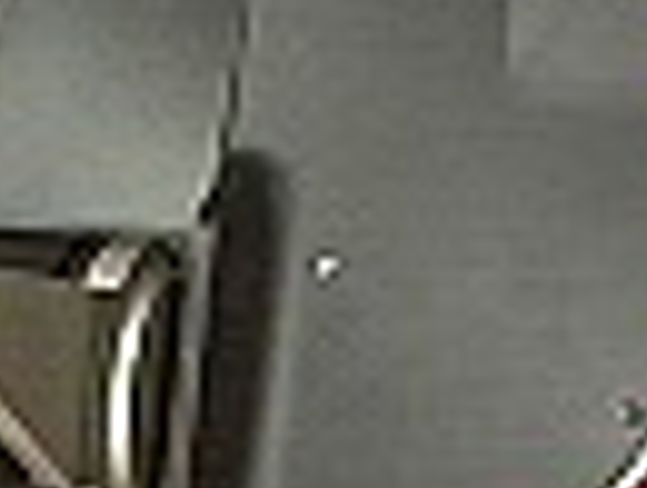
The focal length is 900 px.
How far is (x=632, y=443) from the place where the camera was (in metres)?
0.39

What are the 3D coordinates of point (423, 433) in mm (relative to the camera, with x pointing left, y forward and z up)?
(-41, 388, -80)

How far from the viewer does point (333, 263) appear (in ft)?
1.33

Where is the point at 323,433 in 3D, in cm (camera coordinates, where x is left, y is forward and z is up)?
(0.1, 38.7, -8.1)

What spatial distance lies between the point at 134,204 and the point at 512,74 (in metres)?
0.19

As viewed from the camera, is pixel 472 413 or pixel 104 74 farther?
pixel 104 74

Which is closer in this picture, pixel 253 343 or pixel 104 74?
pixel 253 343

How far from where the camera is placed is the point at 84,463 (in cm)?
32.9

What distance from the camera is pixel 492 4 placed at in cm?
43.1

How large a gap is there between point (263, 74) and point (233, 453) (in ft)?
0.58

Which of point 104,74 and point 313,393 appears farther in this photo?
point 104,74

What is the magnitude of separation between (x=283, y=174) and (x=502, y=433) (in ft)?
0.48

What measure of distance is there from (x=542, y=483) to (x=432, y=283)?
93 millimetres

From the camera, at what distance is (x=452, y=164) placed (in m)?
0.42

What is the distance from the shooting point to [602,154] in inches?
16.25

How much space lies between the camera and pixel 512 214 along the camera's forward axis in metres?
0.41

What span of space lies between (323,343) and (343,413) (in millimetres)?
31

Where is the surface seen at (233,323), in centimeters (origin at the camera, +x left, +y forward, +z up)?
(4.0, 39.7, -3.5)

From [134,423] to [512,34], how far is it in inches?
9.56

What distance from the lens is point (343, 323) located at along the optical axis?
39.9cm

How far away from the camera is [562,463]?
1.262 ft
